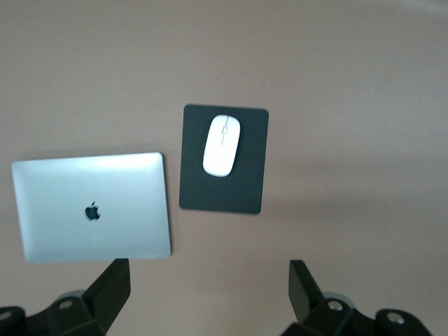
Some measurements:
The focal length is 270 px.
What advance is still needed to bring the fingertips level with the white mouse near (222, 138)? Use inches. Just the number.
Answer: 13.9
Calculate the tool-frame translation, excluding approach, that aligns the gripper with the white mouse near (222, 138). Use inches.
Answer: 0.1 right / 3.7 up
